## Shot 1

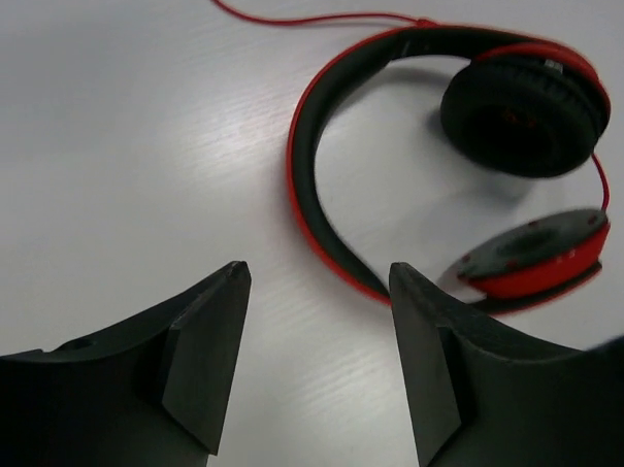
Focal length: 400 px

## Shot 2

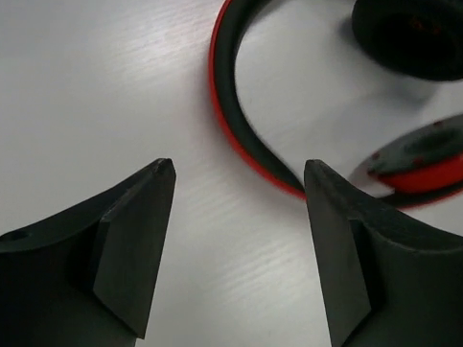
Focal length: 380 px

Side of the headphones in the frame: right.
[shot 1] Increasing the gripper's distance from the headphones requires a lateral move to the left.
